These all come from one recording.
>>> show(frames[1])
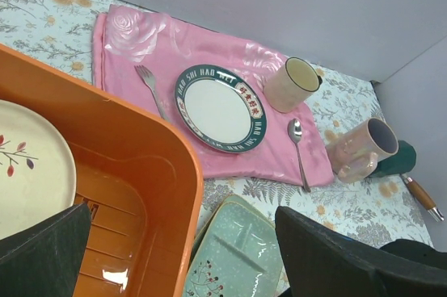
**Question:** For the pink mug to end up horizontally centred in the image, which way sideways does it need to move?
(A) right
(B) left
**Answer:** (B)

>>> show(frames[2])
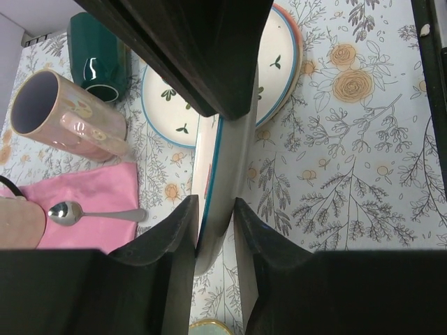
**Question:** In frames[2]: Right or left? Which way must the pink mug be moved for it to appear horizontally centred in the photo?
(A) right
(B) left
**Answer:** (A)

